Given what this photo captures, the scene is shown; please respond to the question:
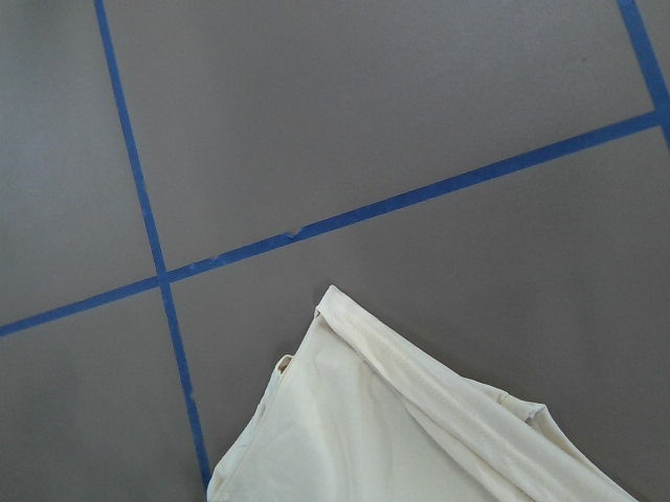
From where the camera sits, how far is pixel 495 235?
0.334m

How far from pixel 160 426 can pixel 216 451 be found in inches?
2.22

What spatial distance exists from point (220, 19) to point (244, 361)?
28.7 cm

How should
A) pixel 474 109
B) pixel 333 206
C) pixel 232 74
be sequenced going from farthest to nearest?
pixel 232 74 → pixel 333 206 → pixel 474 109

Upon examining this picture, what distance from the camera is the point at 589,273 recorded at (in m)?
0.315

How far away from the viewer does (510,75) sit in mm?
333

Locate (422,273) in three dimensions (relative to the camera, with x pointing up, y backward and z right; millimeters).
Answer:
(-17, -349, 62)

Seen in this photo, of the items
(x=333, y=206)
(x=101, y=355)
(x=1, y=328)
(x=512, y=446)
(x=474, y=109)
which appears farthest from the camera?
(x=1, y=328)

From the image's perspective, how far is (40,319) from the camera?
1.521ft

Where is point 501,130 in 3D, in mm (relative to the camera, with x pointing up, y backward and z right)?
(82, -334, 114)

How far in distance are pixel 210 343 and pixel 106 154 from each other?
0.662 ft

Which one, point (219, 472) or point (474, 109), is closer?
point (474, 109)

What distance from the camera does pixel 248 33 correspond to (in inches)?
15.73

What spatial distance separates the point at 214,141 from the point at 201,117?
0.025m

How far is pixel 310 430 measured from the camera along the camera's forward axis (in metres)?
0.359

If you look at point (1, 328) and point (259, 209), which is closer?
point (259, 209)

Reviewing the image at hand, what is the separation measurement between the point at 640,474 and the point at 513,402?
8.6 cm

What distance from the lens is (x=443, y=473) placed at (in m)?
0.337

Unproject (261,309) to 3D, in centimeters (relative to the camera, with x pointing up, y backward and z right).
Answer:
(-4.8, -38.8, -6.0)

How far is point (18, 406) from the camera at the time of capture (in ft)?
1.545

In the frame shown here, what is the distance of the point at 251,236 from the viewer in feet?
1.284

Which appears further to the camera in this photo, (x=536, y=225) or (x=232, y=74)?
(x=232, y=74)

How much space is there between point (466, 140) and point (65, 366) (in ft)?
1.337
